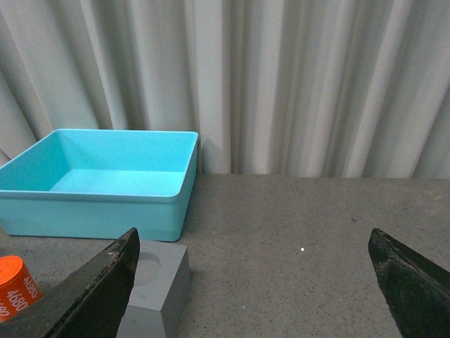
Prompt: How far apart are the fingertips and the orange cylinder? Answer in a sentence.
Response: The orange cylinder sits 33.6 cm from the gripper's fingertips.

